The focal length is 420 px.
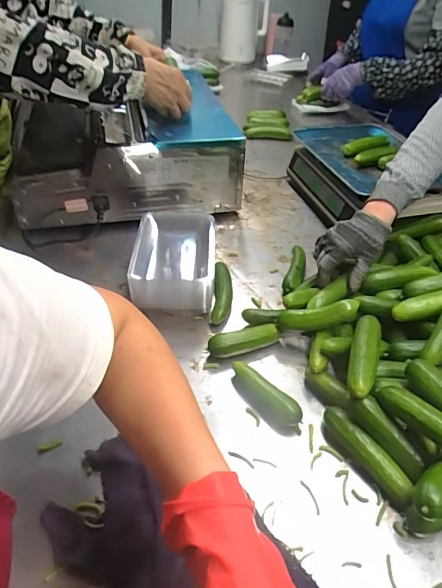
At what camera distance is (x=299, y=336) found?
2.126 ft

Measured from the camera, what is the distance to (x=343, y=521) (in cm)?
44.8

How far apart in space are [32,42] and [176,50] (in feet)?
5.118

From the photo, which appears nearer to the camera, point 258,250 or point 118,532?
point 118,532

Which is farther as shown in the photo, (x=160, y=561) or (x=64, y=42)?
(x=64, y=42)

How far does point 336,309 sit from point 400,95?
1.065 meters

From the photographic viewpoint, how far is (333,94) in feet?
4.610

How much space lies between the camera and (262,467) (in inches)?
19.15

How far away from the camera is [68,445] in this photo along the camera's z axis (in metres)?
0.501

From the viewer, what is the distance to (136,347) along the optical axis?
0.347m

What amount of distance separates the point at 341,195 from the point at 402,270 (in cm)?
24.9

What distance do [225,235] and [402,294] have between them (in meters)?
0.375

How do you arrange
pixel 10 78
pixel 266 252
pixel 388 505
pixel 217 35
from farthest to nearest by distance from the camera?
1. pixel 217 35
2. pixel 266 252
3. pixel 10 78
4. pixel 388 505

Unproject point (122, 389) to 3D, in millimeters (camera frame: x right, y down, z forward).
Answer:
(-77, 75, 332)

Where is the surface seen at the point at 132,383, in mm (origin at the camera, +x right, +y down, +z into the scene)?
(-70, 70, 333)

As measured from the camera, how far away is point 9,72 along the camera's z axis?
2.042 ft

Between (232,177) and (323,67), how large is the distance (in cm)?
93.2

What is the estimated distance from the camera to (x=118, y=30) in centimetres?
98.6

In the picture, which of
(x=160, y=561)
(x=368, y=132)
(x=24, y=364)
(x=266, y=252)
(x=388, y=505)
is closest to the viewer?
(x=24, y=364)

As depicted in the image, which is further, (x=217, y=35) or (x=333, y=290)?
(x=217, y=35)

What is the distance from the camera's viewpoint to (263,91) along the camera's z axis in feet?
5.764

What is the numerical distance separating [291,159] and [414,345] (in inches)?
24.20

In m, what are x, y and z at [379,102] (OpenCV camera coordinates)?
(0.517, -0.623, 1.376)
